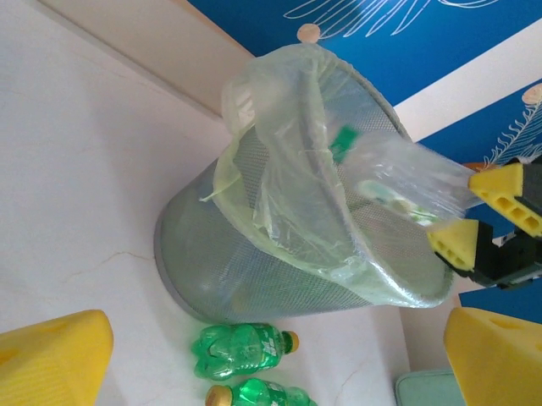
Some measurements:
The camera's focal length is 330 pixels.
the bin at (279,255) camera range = 27 cm.
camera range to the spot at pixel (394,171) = 30 cm.
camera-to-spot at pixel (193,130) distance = 56 cm.
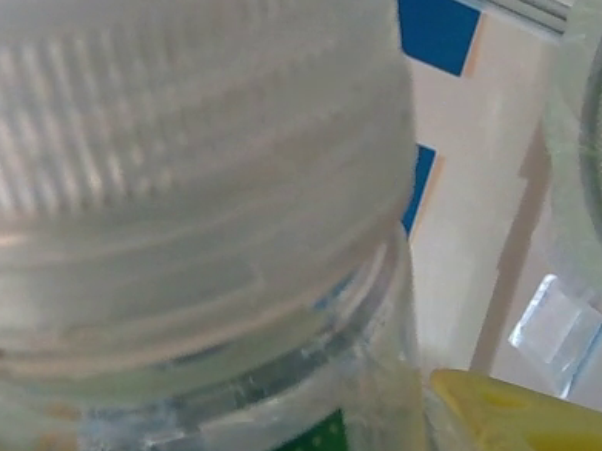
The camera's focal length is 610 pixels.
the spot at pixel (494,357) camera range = 81 cm.
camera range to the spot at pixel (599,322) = 65 cm.
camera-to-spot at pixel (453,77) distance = 84 cm.
